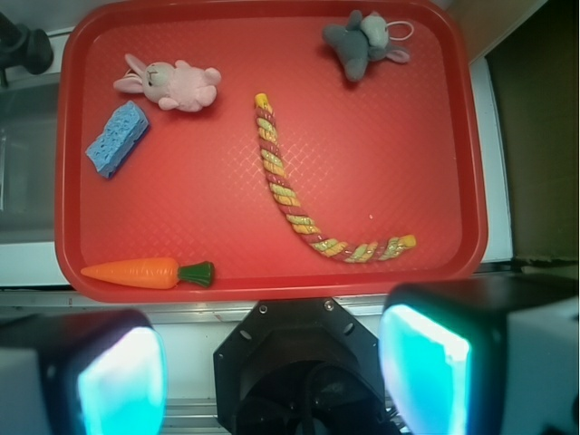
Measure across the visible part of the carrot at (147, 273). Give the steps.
Actual size ≈ 2.5 cm
Opposite edges: (147, 258), (147, 287)
Size in the image = 287 − 258 = 29 px
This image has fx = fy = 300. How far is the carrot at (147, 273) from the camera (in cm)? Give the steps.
Depth = focal length × actual size / size in the image = 300 × 2.5 / 29 = 25.9 cm
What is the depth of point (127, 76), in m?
0.283
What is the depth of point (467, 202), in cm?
27.3
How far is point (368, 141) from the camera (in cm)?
28.6
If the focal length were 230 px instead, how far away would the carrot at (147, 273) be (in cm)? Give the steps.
Depth = focal length × actual size / size in the image = 230 × 2.5 / 29 = 19.8 cm
